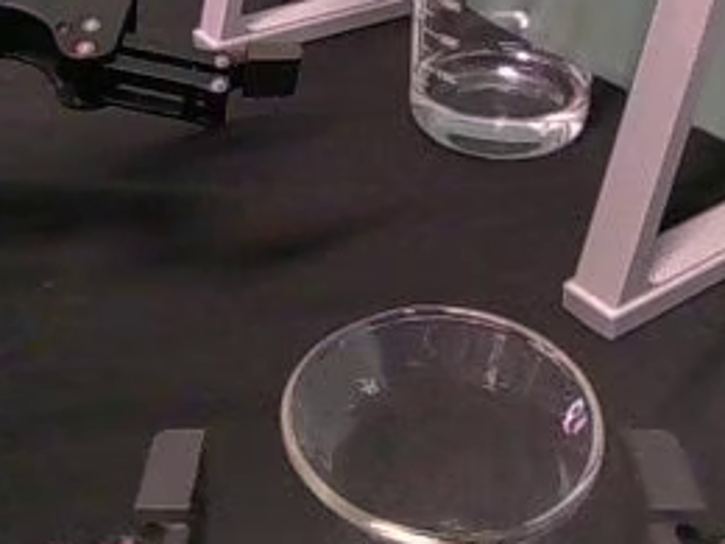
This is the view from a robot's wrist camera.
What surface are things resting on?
They are resting on a dark, black surface.
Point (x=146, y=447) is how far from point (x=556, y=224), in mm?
197 millimetres
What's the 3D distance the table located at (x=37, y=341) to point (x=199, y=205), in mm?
101 millimetres
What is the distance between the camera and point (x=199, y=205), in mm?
462 millimetres
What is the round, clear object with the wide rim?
It is an empty-looking clear glass dish or bowl.
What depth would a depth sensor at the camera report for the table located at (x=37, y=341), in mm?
388 millimetres
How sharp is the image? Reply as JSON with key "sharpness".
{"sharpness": "slightly blurry"}
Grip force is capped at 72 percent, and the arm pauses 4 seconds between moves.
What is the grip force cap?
72 percent
